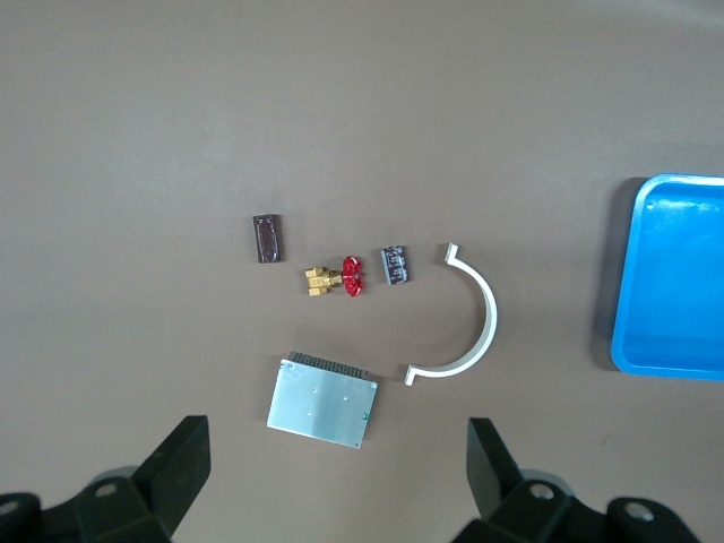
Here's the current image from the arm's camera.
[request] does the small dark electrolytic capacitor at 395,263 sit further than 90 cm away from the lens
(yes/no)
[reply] No
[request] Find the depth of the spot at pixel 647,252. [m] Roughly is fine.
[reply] 0.58 m
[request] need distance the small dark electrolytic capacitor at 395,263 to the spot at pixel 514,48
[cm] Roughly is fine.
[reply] 31 cm
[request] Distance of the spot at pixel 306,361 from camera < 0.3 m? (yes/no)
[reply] No
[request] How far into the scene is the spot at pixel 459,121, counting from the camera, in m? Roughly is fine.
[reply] 0.56 m
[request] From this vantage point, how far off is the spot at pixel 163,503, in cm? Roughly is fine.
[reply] 12 cm
